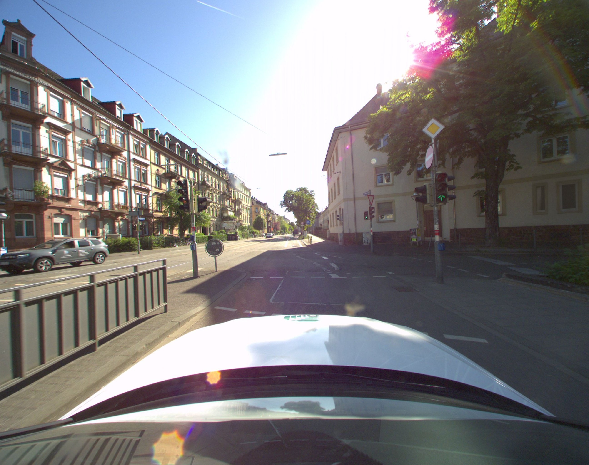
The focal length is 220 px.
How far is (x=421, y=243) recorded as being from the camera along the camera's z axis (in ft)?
50.1

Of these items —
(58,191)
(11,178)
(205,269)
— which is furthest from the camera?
(58,191)

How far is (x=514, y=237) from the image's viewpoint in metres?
14.4

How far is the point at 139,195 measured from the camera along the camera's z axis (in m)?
30.3

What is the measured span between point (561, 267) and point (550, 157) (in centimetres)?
1402

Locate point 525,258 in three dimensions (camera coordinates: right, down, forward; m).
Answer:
(9.40, 1.12, 9.14)

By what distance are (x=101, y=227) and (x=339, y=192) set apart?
26.2 metres

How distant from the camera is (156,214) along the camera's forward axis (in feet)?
110

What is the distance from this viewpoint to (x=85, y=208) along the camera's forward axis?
22667 mm

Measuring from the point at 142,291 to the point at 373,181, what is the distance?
60.1 ft

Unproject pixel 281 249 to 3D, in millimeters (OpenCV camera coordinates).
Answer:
(-1541, 1636, 19569)

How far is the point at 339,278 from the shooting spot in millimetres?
7197

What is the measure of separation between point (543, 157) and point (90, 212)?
38.5 m

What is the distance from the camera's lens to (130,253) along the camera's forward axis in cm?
2254

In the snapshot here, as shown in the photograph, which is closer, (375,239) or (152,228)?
(375,239)

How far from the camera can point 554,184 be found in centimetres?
1326

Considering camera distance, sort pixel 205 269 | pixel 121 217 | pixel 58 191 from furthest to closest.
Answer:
1. pixel 121 217
2. pixel 58 191
3. pixel 205 269

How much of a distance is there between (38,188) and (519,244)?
116 ft

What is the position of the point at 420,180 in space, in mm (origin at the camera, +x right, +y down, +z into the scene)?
(9457, -3886, 17181)

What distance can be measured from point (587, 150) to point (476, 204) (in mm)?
5567

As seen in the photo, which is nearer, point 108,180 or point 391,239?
point 391,239

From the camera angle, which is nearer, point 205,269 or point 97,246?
point 205,269

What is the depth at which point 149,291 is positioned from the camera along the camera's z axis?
3.74m
